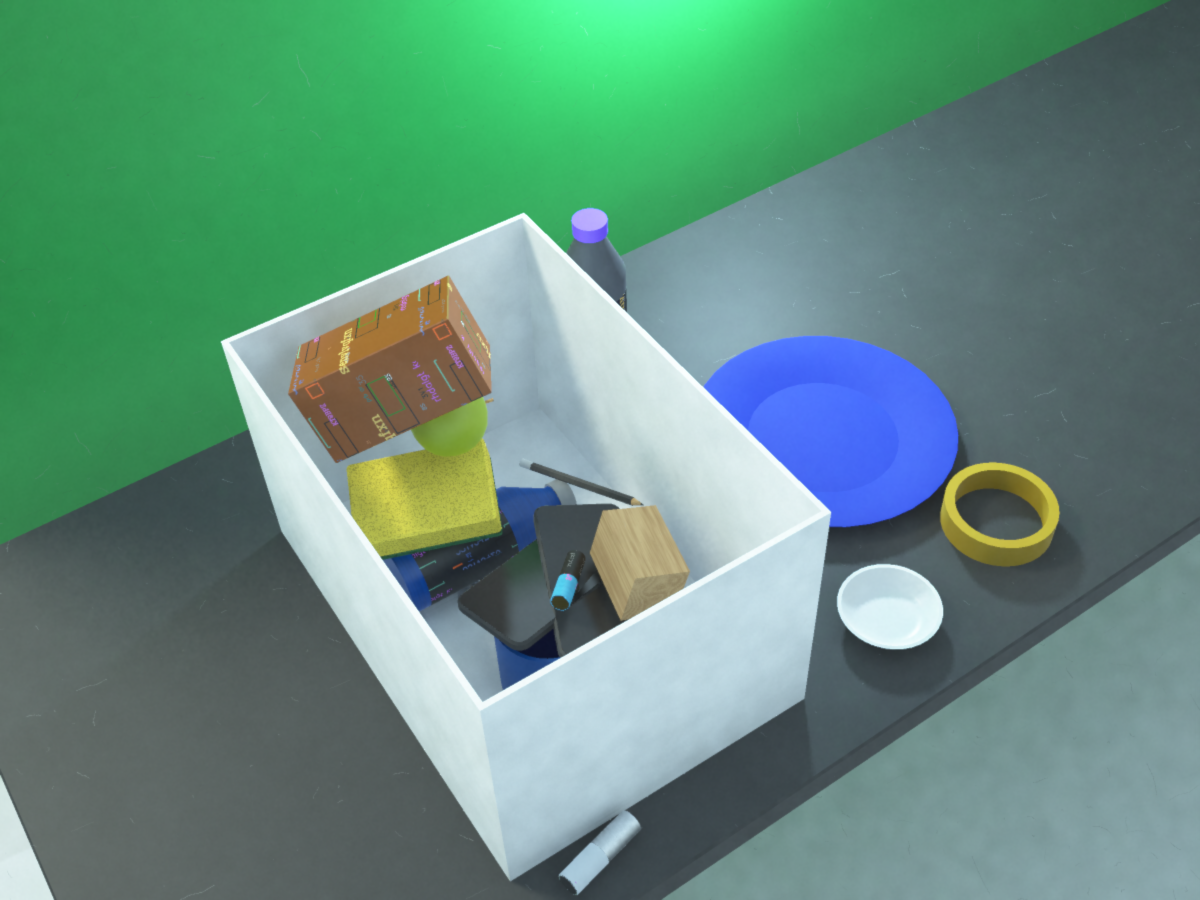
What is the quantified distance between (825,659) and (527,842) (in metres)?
0.282

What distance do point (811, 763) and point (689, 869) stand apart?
120 mm

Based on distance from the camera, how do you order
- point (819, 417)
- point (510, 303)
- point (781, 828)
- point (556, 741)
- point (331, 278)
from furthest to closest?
point (781, 828)
point (331, 278)
point (819, 417)
point (510, 303)
point (556, 741)

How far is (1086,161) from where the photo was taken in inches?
58.61

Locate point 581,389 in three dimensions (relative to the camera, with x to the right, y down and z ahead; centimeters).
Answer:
(-1.5, -5.0, 115.0)

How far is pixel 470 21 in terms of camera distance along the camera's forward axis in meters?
1.280

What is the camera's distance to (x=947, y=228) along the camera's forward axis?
55.87 inches

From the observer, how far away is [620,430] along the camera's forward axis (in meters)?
1.116

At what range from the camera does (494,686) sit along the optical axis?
3.470 ft

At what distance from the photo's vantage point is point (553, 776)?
893mm

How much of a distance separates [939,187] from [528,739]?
34.29 inches

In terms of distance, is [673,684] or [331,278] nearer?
[673,684]

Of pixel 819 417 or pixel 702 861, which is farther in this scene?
pixel 819 417

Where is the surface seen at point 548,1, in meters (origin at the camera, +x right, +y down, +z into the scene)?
(-0.049, -0.429, 1.318)

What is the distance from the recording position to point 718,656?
92.0cm

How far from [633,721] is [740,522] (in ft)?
0.569

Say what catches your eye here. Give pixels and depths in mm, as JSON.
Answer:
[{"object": "plate", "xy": [843, 422], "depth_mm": 1233}, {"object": "block", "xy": [637, 559], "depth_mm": 963}]

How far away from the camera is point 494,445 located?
48.37 inches
